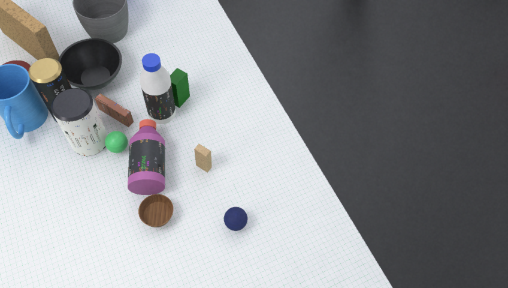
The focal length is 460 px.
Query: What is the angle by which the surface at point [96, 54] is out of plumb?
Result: ~34°
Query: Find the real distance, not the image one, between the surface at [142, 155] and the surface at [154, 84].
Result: ~12.2 centimeters
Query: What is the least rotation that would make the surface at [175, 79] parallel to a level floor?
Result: ~0°
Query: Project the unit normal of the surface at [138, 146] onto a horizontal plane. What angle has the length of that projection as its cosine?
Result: ~70°
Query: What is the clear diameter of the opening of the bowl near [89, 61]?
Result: ~11.2 centimeters
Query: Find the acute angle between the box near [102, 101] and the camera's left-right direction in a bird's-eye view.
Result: ~32°
